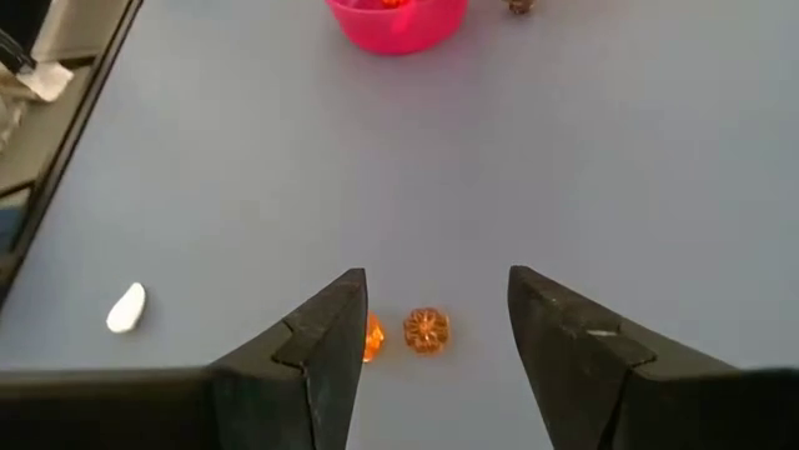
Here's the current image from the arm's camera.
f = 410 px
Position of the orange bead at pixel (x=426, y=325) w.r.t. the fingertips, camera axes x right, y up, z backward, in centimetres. (0.5, -3.2, -9.2)
